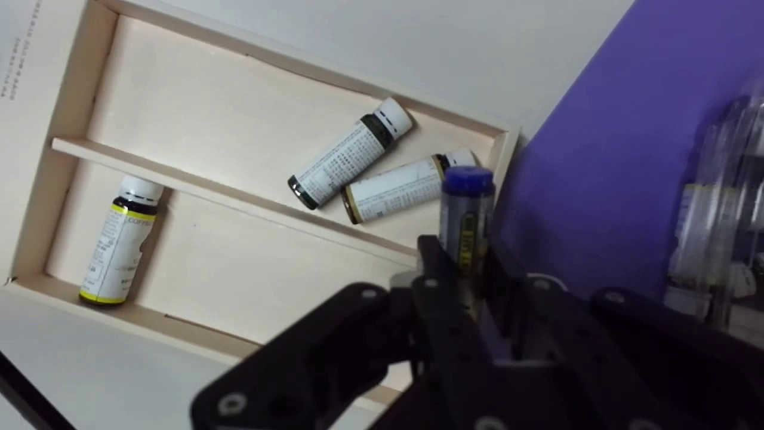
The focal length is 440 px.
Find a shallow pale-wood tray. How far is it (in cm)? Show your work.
Position in the image: (165, 99)
Edges: (181, 346), (283, 47)
Apparent size = sqrt((283 - 181)**2 + (346 - 47)**2) = 316 px
True size ~ 18.2 cm
Distance from the camera = focal length * true size / apparent size = 440 * 18.2 / 316 = 25.3 cm
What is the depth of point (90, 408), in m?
0.279
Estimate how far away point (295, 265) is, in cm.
27.3
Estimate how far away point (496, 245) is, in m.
0.160
